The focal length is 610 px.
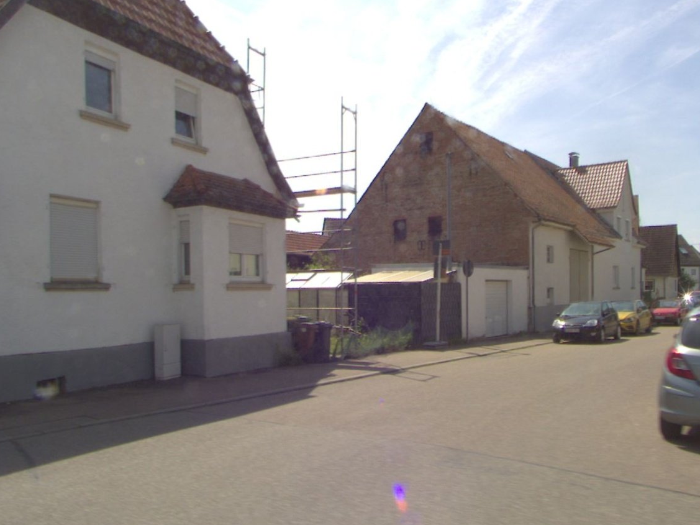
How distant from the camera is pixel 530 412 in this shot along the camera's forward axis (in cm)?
804

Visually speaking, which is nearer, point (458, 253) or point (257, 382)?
point (257, 382)

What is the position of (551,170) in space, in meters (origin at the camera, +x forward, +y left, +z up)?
(39.39, -12.87, 5.62)

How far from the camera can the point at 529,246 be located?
26.1 metres

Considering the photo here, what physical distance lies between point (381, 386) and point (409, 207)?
1956 centimetres

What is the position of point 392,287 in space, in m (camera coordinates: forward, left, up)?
(19.23, -1.34, -0.75)

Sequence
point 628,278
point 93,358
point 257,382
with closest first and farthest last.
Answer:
point 93,358 < point 257,382 < point 628,278

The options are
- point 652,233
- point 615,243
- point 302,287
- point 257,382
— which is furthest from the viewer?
point 652,233

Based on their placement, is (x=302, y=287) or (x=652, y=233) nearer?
(x=302, y=287)

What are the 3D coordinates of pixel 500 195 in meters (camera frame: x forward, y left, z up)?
(26.95, -6.63, 2.82)

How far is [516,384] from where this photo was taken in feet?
35.5

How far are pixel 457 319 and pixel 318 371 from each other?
28.5 ft

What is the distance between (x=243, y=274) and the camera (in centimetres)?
1313

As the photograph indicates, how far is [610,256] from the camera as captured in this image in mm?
36575

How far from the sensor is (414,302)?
61.8ft

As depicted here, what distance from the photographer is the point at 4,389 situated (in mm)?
9003

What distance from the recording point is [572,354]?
1692 cm

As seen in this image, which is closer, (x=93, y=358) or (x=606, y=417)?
(x=606, y=417)

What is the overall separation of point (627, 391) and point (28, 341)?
380 inches

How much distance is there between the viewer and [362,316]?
64.9 ft

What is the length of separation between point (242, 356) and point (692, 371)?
8.69 meters

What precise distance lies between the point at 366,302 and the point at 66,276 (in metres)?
10.9

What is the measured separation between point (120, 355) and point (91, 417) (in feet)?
9.45
